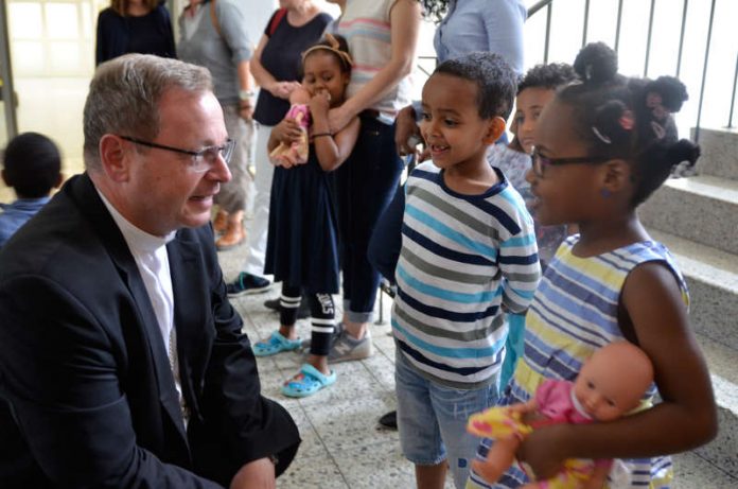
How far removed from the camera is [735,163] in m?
3.14

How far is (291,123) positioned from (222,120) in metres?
1.18

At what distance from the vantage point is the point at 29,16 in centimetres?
580

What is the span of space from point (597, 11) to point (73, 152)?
15.0 ft

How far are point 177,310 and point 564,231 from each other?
3.58 feet

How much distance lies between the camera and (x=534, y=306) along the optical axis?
118cm

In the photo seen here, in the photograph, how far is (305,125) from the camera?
2.59 metres

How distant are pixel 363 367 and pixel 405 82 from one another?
1.20m

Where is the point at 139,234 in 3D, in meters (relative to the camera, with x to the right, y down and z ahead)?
(-0.46, -0.02, 1.36)

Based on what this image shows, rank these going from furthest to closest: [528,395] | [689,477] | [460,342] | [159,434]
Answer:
1. [689,477]
2. [460,342]
3. [159,434]
4. [528,395]

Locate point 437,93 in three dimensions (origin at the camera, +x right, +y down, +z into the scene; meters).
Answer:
(0.16, -0.35, 1.61)

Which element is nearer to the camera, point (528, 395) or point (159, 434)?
point (528, 395)

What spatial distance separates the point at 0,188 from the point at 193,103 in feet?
15.0

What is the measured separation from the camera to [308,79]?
2.64 metres

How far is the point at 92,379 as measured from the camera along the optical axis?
3.89 ft

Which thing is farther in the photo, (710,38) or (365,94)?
(710,38)

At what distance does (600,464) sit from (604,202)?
0.39m

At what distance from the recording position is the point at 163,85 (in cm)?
129

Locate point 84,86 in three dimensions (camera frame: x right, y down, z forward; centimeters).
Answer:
(-257, -143, 619)

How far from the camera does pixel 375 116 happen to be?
2.64 m

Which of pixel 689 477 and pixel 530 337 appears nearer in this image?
pixel 530 337

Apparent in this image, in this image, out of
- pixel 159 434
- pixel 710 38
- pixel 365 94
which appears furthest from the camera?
pixel 710 38

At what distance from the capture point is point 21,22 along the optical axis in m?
5.77
